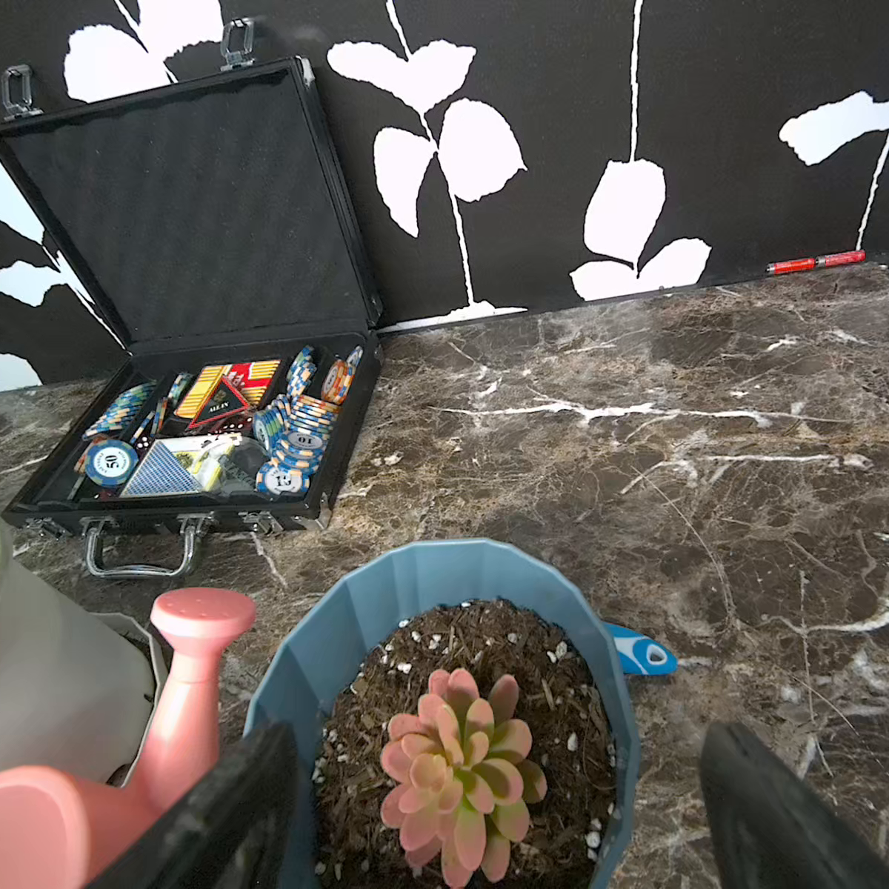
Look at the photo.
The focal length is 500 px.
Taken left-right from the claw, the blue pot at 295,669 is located 7.8 cm to the left.
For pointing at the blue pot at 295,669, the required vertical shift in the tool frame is down.
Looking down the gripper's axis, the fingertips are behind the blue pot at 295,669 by 7.7 cm.
